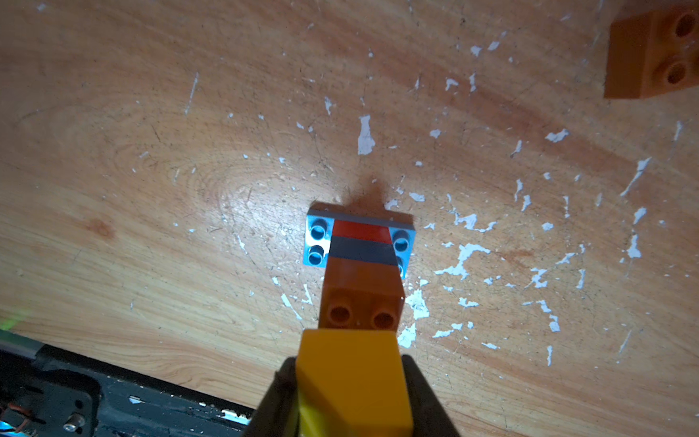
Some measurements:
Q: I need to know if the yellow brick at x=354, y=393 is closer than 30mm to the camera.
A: No
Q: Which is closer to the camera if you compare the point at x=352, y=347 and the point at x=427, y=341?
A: The point at x=352, y=347
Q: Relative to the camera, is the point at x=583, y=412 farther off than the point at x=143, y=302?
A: Yes
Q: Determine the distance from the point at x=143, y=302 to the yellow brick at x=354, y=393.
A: 190mm
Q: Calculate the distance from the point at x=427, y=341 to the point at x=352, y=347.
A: 136mm
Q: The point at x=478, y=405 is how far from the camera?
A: 219mm
